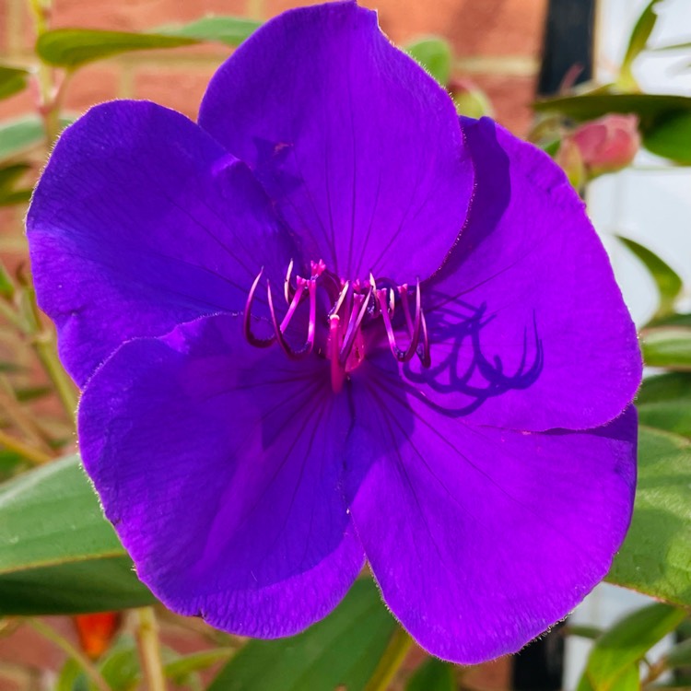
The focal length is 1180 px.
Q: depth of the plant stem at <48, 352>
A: I'd estimate 0.250m.
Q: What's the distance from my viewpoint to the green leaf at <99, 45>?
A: About 0.238m.
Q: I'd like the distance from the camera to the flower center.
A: The camera is 0.174m from the flower center.
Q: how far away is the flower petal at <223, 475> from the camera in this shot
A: The camera is 0.160m from the flower petal at <223, 475>.
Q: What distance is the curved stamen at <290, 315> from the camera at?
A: Maybe 0.169m.
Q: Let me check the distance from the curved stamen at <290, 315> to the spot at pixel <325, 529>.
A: Approximately 0.031m.
